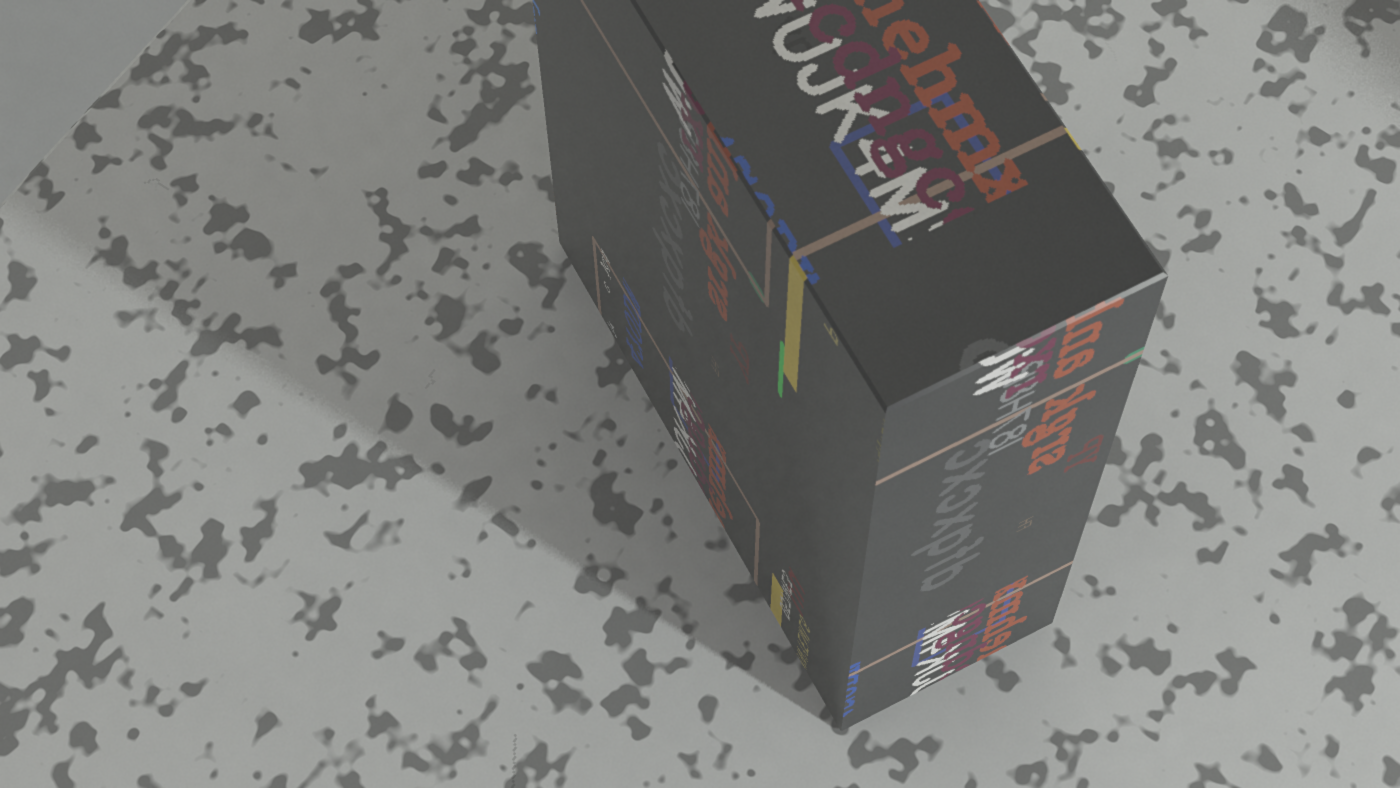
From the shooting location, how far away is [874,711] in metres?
0.666

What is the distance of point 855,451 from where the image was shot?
52.6cm

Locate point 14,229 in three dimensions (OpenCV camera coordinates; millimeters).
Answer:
(-193, -46, 732)

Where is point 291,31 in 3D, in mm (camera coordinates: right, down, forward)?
(-120, -106, 760)

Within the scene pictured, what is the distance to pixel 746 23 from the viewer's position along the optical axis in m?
0.530

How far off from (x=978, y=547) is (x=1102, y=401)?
5.9cm

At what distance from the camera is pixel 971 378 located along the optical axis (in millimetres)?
500

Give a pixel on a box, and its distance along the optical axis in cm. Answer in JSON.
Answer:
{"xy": [855, 306], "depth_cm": 50.2}

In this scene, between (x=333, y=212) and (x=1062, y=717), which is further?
(x=333, y=212)

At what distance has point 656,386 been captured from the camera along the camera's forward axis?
0.690 metres

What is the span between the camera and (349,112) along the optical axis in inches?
29.46

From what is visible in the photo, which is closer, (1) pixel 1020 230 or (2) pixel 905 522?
(1) pixel 1020 230

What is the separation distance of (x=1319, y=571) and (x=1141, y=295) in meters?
0.205

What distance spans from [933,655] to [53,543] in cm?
23.6

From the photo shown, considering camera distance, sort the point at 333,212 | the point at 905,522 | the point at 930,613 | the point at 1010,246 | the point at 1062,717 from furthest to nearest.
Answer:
the point at 333,212 > the point at 1062,717 > the point at 930,613 > the point at 905,522 > the point at 1010,246

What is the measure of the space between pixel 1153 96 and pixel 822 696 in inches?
8.19

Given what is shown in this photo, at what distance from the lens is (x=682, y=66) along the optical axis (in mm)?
526

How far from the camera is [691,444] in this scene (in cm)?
68.1
